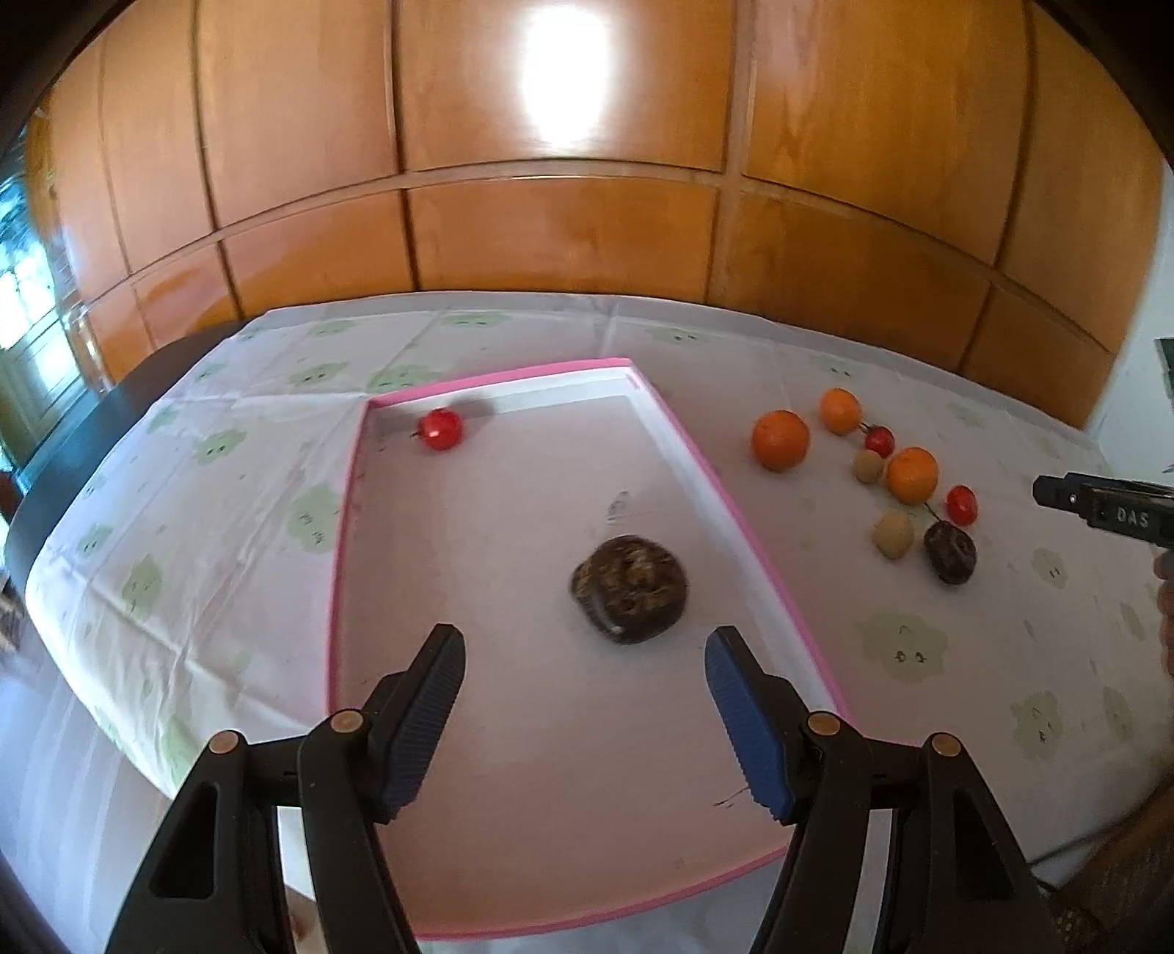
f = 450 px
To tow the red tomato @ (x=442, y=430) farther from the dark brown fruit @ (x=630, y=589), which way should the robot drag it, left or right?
left
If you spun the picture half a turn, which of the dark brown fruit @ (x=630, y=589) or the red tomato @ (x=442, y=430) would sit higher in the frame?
the dark brown fruit
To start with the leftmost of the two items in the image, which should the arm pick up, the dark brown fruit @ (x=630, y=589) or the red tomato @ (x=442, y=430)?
the red tomato
